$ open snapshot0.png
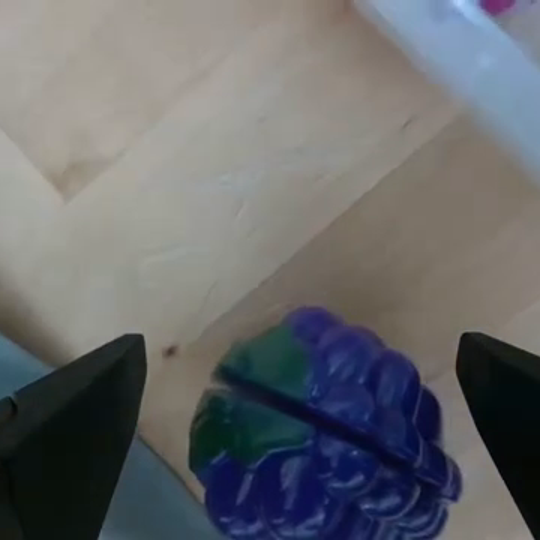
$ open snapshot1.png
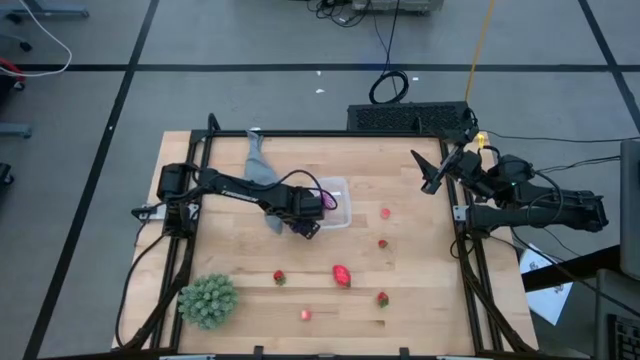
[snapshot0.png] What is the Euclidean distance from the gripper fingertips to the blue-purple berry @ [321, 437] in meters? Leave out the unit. 0.031
